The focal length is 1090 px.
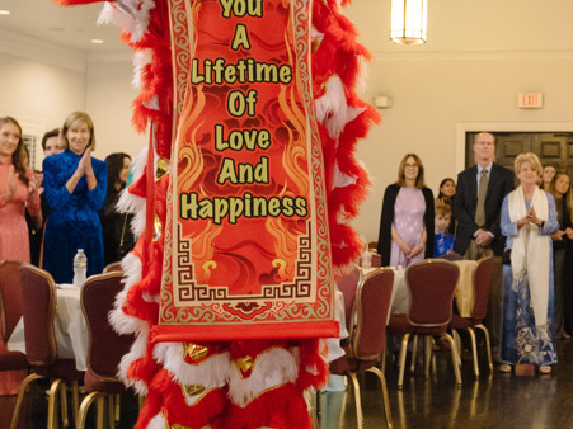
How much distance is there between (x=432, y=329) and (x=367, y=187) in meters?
3.02

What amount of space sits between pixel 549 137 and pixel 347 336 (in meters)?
8.66

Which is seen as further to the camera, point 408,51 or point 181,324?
point 408,51

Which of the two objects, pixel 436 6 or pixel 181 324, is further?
pixel 436 6

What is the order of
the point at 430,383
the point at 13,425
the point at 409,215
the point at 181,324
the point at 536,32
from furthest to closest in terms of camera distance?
the point at 536,32 > the point at 409,215 > the point at 430,383 > the point at 13,425 > the point at 181,324

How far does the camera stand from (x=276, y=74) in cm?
311

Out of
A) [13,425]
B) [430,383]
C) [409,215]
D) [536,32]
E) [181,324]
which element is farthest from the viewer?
[536,32]

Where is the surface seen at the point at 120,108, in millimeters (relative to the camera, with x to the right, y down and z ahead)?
(-2130, -1393, 14697)

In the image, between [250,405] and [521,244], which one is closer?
[250,405]

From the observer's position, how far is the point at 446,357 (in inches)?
319

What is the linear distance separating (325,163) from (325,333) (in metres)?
0.52

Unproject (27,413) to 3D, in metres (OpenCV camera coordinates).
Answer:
(-1.25, 0.97, 5.64)

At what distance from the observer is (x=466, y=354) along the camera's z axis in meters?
8.27

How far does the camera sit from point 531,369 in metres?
7.10

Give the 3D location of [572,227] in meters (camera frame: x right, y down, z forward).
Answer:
(2.28, 0.11, 8.49)

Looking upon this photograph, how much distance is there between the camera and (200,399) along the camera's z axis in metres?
3.13

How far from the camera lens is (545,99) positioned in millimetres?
12790

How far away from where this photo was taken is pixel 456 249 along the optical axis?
819cm

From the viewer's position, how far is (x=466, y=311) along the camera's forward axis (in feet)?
23.2

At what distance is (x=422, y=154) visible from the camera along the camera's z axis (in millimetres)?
13334

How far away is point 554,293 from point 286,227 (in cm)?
521

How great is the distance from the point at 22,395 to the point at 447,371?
3.33m

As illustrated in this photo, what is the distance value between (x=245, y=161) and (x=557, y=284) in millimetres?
5817
